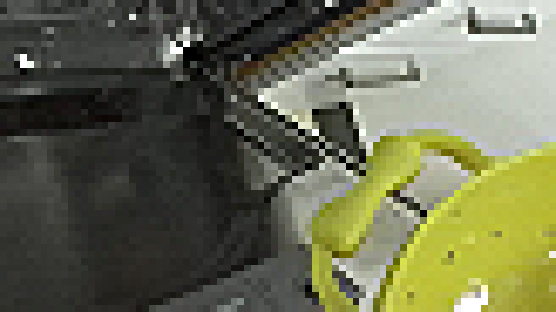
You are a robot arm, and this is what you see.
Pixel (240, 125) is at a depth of 98.2cm.
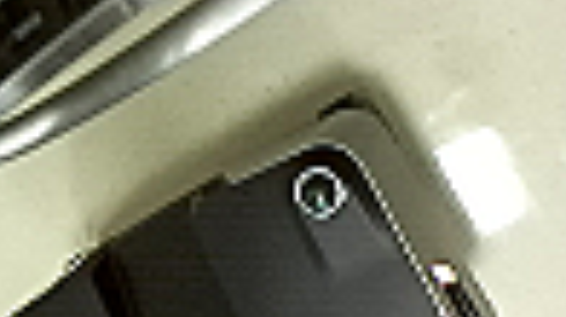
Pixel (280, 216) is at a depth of 61.2cm.
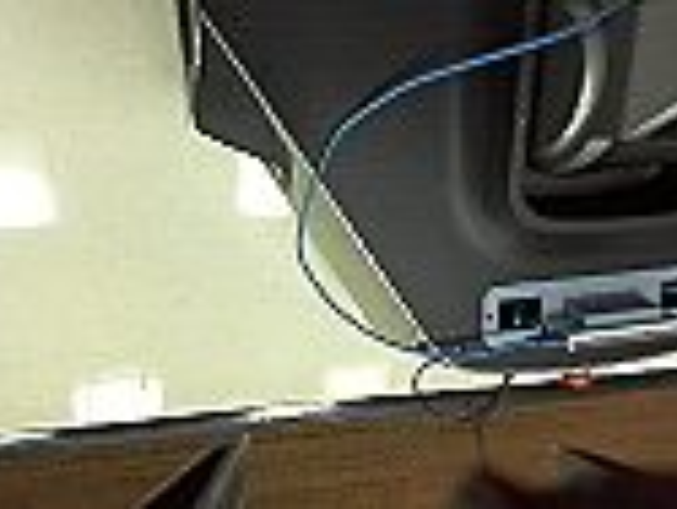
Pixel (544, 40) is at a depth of 32.2cm.
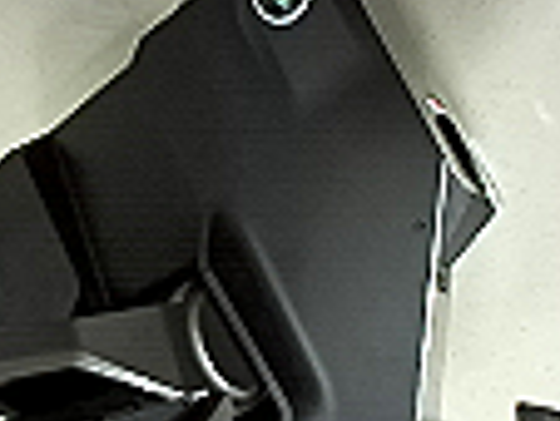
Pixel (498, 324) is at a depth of 66.5cm.
